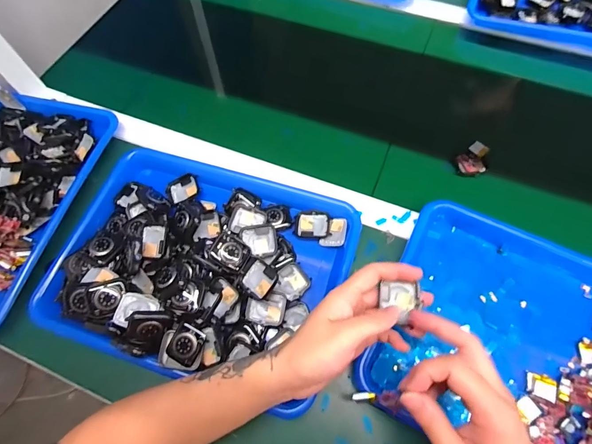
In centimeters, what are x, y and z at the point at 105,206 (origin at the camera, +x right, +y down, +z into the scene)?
(-24.6, -2.0, 44.8)

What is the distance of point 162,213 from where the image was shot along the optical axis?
0.431 metres

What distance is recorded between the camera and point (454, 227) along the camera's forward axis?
42.9 centimetres

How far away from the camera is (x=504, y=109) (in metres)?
0.951

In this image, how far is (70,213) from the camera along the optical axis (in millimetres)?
450

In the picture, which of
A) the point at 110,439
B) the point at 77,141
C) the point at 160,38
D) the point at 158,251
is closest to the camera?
the point at 110,439

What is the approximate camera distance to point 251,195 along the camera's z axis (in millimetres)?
448

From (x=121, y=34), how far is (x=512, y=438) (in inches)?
34.26

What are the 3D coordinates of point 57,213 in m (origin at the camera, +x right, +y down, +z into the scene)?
(-0.299, -0.010, 0.435)

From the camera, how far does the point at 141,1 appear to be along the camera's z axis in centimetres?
71.8

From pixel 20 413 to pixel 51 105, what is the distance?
40.49 inches

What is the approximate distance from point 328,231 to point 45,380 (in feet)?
3.712

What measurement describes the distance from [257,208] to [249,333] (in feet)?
0.489

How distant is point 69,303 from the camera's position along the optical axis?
36.9 centimetres

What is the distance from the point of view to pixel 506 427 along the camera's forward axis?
0.231 m

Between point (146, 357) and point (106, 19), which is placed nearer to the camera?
point (146, 357)

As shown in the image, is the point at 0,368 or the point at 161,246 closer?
the point at 161,246

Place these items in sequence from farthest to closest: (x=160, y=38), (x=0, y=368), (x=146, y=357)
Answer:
(x=0, y=368), (x=160, y=38), (x=146, y=357)

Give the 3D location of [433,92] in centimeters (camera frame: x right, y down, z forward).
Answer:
(40.5, -38.2, 102.3)

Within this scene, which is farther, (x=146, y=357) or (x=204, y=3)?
(x=204, y=3)

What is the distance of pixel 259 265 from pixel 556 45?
612mm

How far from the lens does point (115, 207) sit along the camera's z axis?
45.5 cm

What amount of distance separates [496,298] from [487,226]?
0.086 metres
